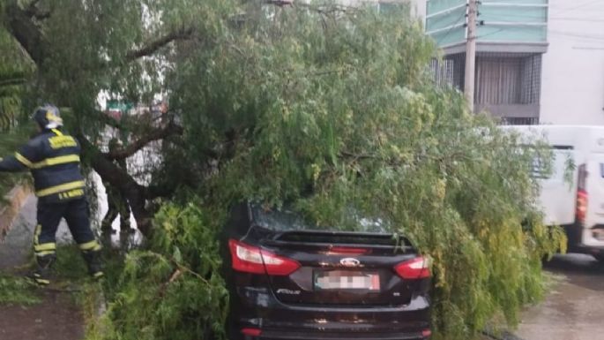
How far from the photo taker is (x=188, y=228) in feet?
18.4

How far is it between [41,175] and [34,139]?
0.31m

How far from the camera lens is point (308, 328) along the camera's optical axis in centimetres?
485

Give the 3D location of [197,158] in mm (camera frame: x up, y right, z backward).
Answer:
(112, -1018, -7211)

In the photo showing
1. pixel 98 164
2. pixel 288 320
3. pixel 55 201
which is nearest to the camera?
pixel 288 320

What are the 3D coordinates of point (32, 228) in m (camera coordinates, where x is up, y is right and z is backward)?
(-0.78, -3.59, -9.82)

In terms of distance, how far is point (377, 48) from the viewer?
6.64 meters

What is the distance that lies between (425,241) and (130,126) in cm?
346

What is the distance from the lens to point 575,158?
947 centimetres

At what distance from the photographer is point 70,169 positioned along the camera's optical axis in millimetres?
6367

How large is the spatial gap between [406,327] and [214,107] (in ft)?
8.84

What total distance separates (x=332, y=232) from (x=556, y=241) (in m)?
3.03

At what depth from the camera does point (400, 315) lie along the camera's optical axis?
507 centimetres

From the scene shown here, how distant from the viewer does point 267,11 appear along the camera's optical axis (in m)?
6.79

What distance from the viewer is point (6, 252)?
8.20 metres

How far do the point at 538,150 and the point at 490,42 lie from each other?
79.0 ft

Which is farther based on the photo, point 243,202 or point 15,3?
point 15,3

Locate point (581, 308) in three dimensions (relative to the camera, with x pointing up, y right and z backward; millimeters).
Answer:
(-1483, 2995, -7898)

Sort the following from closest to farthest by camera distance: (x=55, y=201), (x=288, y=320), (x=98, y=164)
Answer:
1. (x=288, y=320)
2. (x=55, y=201)
3. (x=98, y=164)

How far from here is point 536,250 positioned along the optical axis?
7.07 m

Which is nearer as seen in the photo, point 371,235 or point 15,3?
point 371,235

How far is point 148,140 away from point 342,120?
264cm
